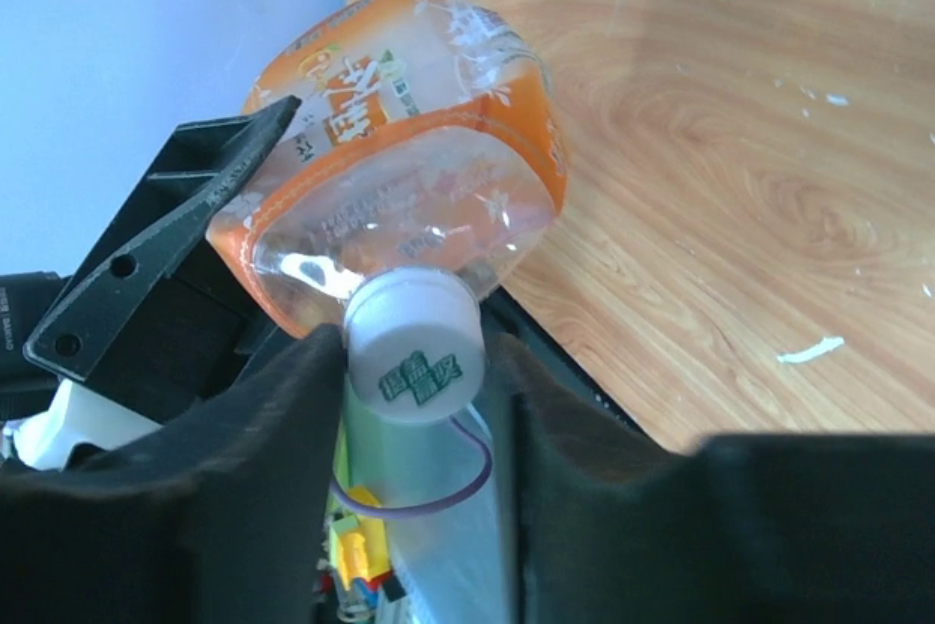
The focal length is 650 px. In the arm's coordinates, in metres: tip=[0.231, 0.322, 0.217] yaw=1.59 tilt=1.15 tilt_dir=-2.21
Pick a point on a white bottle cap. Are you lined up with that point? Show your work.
White bottle cap: pixel (414, 346)
Where the gripper would land if it went straight down: (892, 230)
Error right in the picture ≈ 0.014 m, ignoring height (the point only appears left of the landing spot because of the viewpoint)
Error up in the picture ≈ 0.006 m, ignoring height (the point only appears below the landing spot because of the viewpoint)
Picture right, in the arm's axes = (cos(yaw), sin(yaw)) = (cos(1.59), sin(1.59)) = (-0.019, 1.000)
Picture up, in the arm's axes = (-sin(yaw), cos(yaw)) = (-1.000, -0.019)
Move = error right × picture right + error up × picture up = 0.014 × (-0.019, 1.000) + 0.006 × (-1.000, -0.019) = (-0.006, 0.014) m
Goal = tip + move = (0.231, 0.322) + (-0.006, 0.014) = (0.225, 0.336) m
Length of the move = √((-0.006)² + 0.014²) = 0.015 m
Lined up (within 0.02 m)? 0.015 < 0.02, so yes
